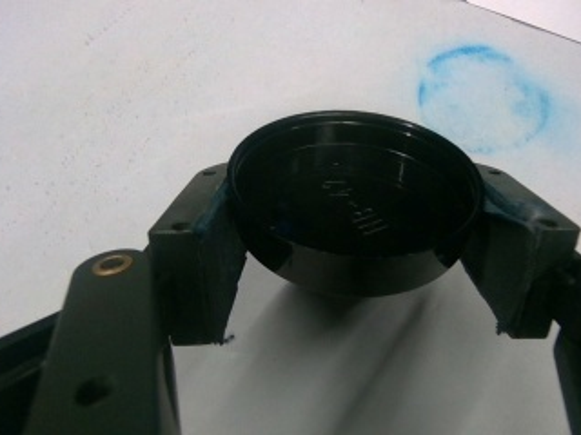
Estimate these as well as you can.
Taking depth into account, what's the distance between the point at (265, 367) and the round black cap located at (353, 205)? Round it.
2 inches
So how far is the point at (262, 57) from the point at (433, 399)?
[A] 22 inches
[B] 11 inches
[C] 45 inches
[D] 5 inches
[D] 5 inches
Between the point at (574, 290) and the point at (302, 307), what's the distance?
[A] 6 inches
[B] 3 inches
[B] 3 inches
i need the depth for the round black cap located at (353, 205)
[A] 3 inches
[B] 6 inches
[A] 3 inches
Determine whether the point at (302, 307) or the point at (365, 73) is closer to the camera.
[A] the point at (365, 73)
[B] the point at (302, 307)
[B] the point at (302, 307)
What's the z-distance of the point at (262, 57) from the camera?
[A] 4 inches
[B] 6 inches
[B] 6 inches
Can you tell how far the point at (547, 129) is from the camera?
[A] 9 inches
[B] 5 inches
[B] 5 inches
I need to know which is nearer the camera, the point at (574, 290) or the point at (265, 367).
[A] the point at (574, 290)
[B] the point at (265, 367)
[A] the point at (574, 290)
